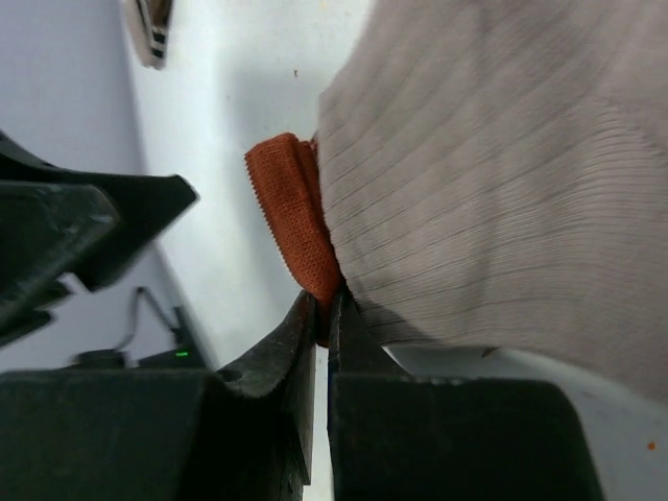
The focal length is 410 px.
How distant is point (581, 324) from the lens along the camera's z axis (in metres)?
0.076

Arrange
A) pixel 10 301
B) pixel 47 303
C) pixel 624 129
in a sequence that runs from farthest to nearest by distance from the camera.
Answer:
pixel 47 303
pixel 10 301
pixel 624 129

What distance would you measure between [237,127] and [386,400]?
0.728 feet

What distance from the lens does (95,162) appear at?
0.595 meters

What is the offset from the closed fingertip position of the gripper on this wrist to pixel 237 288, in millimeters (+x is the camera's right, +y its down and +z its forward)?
(-70, 10, 144)

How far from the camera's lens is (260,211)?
0.224 m

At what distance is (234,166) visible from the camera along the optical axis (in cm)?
24.7

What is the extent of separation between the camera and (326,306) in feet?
0.421

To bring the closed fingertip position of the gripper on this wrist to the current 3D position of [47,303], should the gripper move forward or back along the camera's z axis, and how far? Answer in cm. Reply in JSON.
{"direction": "forward", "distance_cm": 3.6}

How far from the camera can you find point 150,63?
364 mm

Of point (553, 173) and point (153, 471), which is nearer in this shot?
point (153, 471)

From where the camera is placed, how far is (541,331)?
0.277 feet

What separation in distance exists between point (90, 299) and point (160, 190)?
0.598m

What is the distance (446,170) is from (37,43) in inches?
24.86

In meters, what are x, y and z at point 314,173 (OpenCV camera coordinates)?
(-0.009, -0.025, 0.138)

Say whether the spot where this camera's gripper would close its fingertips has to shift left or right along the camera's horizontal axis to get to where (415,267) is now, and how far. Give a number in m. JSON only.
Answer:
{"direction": "right", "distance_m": 0.024}

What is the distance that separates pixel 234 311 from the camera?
316mm

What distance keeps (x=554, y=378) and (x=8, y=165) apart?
239 millimetres

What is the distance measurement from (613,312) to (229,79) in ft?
0.713

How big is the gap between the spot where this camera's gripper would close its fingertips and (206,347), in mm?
357

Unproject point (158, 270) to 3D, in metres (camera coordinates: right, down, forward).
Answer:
(-0.302, 0.037, 0.670)

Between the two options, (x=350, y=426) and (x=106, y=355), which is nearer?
(x=350, y=426)

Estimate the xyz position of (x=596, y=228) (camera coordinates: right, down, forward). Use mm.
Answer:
(43, -3, 70)

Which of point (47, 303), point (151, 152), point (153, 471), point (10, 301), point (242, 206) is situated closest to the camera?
point (153, 471)

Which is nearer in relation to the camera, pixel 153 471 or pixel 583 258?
pixel 153 471

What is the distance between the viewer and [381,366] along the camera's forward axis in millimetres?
81

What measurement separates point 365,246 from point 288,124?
8.0 cm
